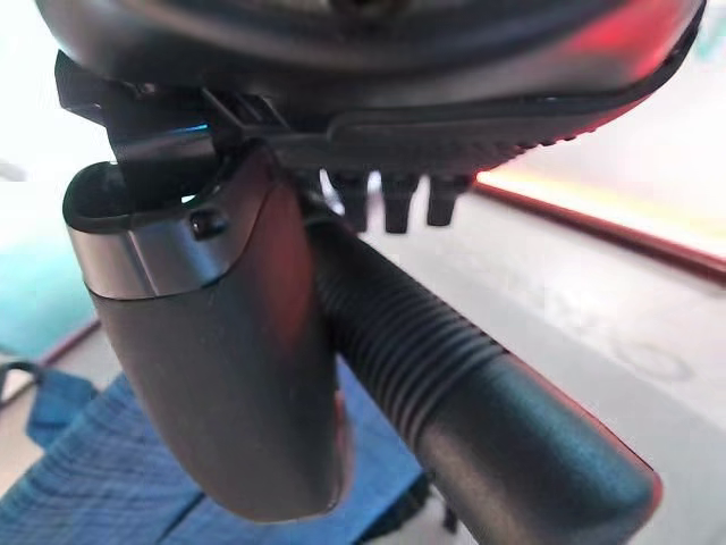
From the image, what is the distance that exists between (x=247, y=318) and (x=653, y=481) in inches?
2.90

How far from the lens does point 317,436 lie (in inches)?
3.25

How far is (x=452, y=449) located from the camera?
65mm

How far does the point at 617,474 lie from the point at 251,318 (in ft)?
0.217

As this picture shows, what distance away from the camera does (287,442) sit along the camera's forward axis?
7.7cm

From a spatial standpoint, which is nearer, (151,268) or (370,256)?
(151,268)

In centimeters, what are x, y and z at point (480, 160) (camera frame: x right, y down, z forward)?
(2.5, -2.6, 7.3)

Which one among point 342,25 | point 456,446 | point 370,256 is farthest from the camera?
point 370,256

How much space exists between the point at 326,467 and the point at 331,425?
0.42 inches

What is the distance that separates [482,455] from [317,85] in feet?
0.220

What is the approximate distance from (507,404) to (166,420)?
0.066 m

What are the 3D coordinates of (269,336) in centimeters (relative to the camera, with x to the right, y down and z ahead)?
(-1.8, 1.1, 6.7)

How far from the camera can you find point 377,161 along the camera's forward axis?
0.073 metres

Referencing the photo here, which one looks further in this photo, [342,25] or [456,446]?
[456,446]

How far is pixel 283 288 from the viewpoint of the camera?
69 mm

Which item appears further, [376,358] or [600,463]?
[376,358]

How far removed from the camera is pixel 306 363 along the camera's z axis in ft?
0.255

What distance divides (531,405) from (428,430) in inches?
0.79

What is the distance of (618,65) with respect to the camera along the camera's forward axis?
0.168 feet

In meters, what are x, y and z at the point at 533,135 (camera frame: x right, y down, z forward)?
(0.030, -0.026, 0.061)

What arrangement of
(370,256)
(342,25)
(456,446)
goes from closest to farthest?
(342,25), (456,446), (370,256)

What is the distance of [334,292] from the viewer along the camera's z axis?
0.087 m

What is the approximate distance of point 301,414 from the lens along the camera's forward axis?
0.256 feet
